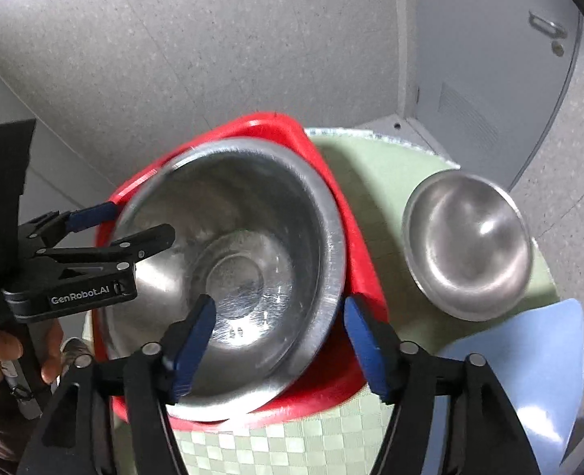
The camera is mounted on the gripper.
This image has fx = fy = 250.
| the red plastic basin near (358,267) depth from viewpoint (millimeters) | 112 |
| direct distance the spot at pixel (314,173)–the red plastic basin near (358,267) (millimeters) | 57 |
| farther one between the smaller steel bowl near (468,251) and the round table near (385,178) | round table |
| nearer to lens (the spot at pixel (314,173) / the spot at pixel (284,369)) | spot at pixel (284,369) |
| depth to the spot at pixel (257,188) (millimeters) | 167 |
